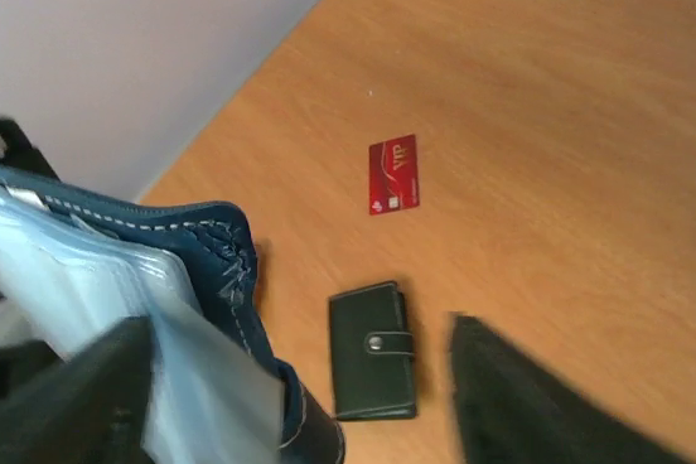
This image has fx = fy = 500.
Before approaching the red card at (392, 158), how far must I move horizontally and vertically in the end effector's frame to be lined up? 3.7 in to the right, 5.8 in down
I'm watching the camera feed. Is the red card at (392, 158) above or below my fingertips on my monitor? above
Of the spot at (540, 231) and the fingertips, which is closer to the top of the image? the spot at (540, 231)
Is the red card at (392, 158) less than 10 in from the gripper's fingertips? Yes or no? no
